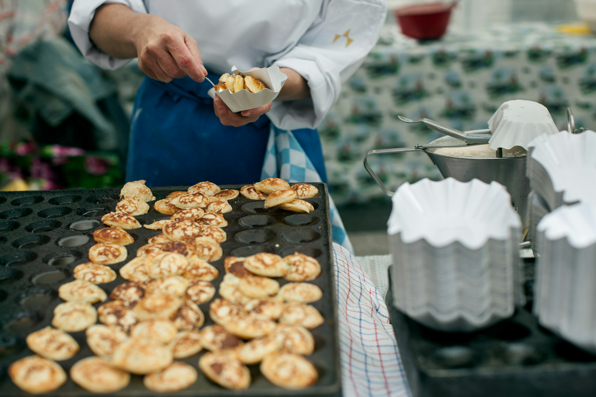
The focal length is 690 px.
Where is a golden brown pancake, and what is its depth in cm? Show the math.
Pixel: (289, 371)
Opposite edges: (260, 364), (318, 377)
Size in pixels = sqrt((318 - 260)^2 + (377 - 364)^2) = 59 px
True size ≈ 5.4 cm
Depth = focal length * true size / size in pixels = 690 * 5.4 / 59 = 63.2 cm
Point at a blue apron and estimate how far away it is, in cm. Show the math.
Pixel: (198, 138)
Opposite edges: (132, 127), (323, 161)
Size in pixels = sqrt((323 - 132)^2 + (161 - 127)^2) = 194 px
True size ≈ 34.7 cm
Depth = focal length * true size / size in pixels = 690 * 34.7 / 194 = 123.4 cm
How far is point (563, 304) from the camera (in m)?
0.61
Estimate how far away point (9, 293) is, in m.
0.76
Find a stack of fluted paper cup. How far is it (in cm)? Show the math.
Pixel: (455, 254)
Opposite edges: (441, 181), (471, 330)
Size in pixels = sqrt((471 - 441)^2 + (330 - 181)^2) = 152 px
True size ≈ 14.2 cm
Depth = focal length * true size / size in pixels = 690 * 14.2 / 152 = 64.5 cm
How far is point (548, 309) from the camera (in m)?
0.63
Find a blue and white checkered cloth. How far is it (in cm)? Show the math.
Pixel: (298, 171)
Opposite edges: (269, 131), (353, 253)
Size in pixels = sqrt((353 - 269)^2 + (253 - 131)^2) = 148 px
True size ≈ 25.5 cm
Depth = focal length * true size / size in pixels = 690 * 25.5 / 148 = 118.9 cm
